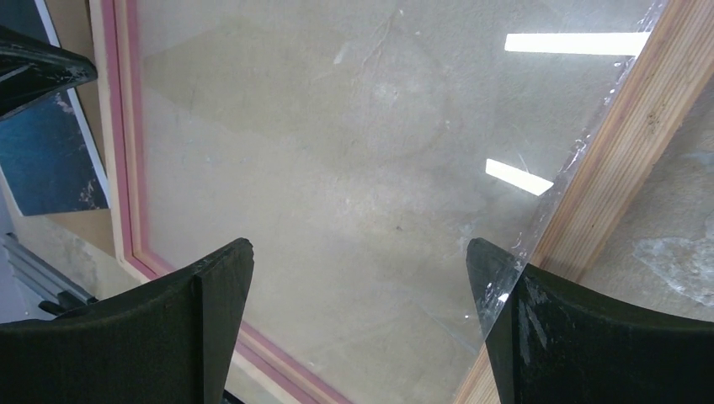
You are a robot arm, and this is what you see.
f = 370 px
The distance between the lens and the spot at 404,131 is 177mm.
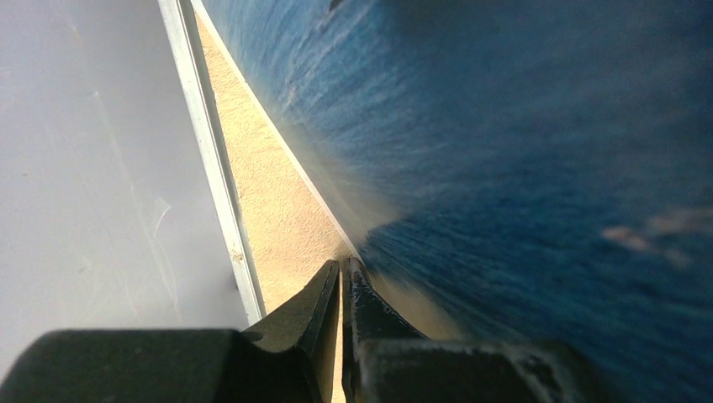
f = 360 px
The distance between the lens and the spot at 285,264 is 162mm.
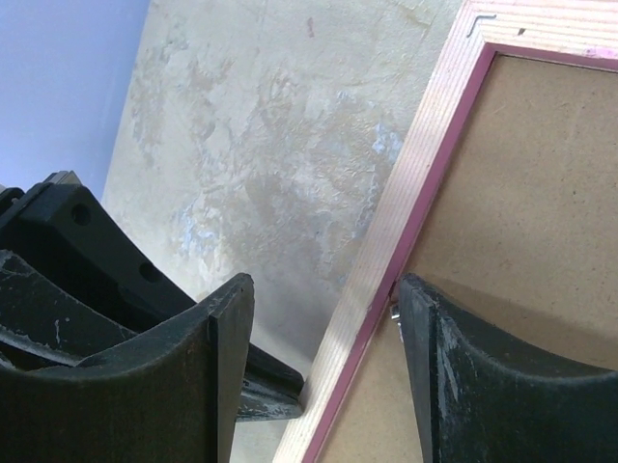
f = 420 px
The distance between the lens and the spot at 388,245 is 152mm.
